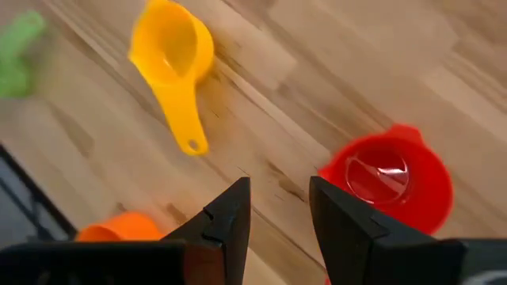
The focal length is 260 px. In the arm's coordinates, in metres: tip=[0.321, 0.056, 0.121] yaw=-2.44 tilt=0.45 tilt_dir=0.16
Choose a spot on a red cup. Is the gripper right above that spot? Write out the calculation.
Red cup: pixel (386, 169)
Going straight down, the gripper lands at: (325, 146)
Offset right in the picture ≈ 0.050 m
Offset up in the picture ≈ -0.017 m
Picture right, in the arm's axes = (cos(yaw), sin(yaw)) = (cos(-2.44), sin(-2.44)) = (-0.764, -0.645)
Picture up, in the arm's axes = (-sin(yaw), cos(yaw)) = (0.645, -0.764)
Move = offset right * picture right + offset up * picture up = 0.050 * (-0.764, -0.645) + (-0.017) * (0.645, -0.764) = (-0.049, -0.019) m
New position = tip + move = (0.321, 0.056) + (-0.049, -0.019) = (0.272, 0.037) m
Length of the move = sqrt((-0.049)^2 + (-0.019)^2) = 0.053 m
Lined up (within 0.02 m)? 0.053 >= 0.02, so no
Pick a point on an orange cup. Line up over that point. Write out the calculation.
Orange cup: pixel (129, 226)
Going straight down, the gripper lands at: (325, 146)
Offset right in the picture ≈ -0.194 m
Offset up in the picture ≈ -0.092 m
Picture right, in the arm's axes = (cos(yaw), sin(yaw)) = (cos(-2.44), sin(-2.44)) = (-0.764, -0.645)
Picture up, in the arm's axes = (-sin(yaw), cos(yaw)) = (0.645, -0.764)
Move = offset right * picture right + offset up * picture up = -0.194 * (-0.764, -0.645) + (-0.092) * (0.645, -0.764) = (0.089, 0.195) m
New position = tip + move = (0.321, 0.056) + (0.089, 0.195) = (0.410, 0.251) m
Length of the move = sqrt(0.089^2 + 0.195^2) = 0.214 m
Lined up to begin with (within 0.02 m)? 0.214 >= 0.02, so no
